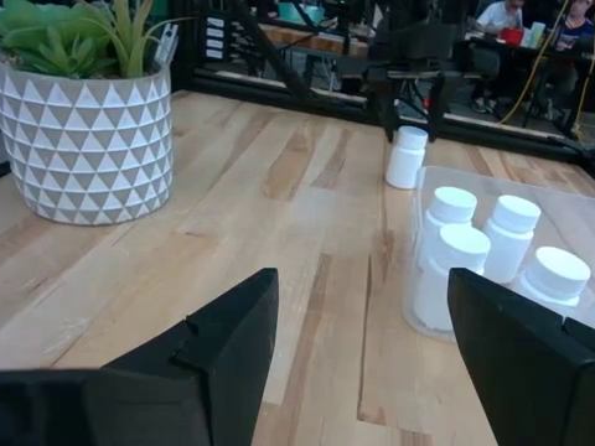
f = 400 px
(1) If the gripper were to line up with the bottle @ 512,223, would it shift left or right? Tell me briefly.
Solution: From what I can see, right.
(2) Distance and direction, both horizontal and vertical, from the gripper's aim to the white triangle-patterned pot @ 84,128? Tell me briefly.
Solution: The move is 20.0 cm left and 1.5 cm up.
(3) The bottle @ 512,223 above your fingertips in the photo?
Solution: Yes.
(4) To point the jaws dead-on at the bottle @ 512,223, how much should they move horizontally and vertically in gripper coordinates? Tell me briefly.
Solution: Shift 13.2 cm right and 6.1 cm down.
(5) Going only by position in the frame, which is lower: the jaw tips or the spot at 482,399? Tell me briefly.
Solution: The spot at 482,399 is lower in the frame.
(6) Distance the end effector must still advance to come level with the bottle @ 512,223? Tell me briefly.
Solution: 20.7 cm along the approach axis.
